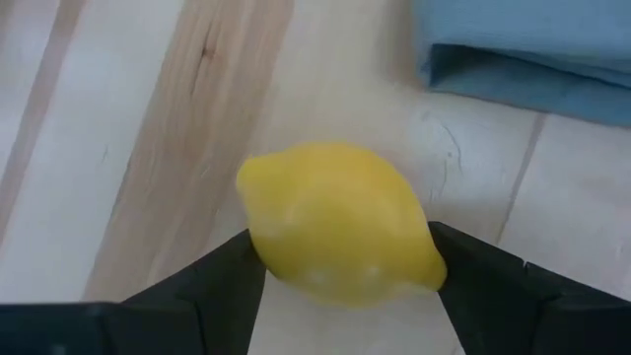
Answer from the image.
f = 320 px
After exchanging the two side halves of this picture, would the left half contain the part of the grey cloth located at 525,49?
(A) yes (B) no
Answer: (A)
Which border of the image, right or left, is farther from the grey cloth located at 525,49?
(A) left (B) right
Answer: (A)
